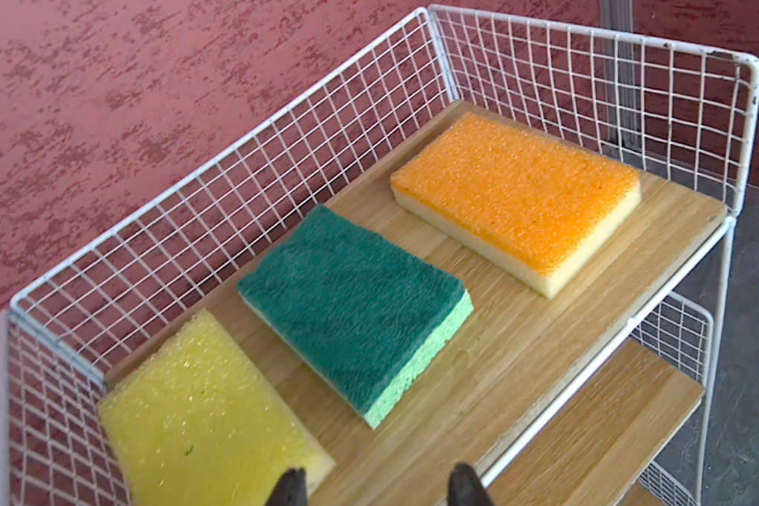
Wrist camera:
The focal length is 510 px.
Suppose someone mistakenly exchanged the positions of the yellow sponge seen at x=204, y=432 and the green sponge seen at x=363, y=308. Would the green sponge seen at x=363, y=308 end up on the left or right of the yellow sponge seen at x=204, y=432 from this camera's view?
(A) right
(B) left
(B) left
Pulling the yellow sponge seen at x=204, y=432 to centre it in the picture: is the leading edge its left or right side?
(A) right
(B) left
(A) right
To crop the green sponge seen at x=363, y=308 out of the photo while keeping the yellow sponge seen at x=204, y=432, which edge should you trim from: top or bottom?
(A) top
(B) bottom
(A) top
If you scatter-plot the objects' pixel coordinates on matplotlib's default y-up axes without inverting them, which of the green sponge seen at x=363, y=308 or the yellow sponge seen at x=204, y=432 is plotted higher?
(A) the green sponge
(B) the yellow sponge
(B) the yellow sponge
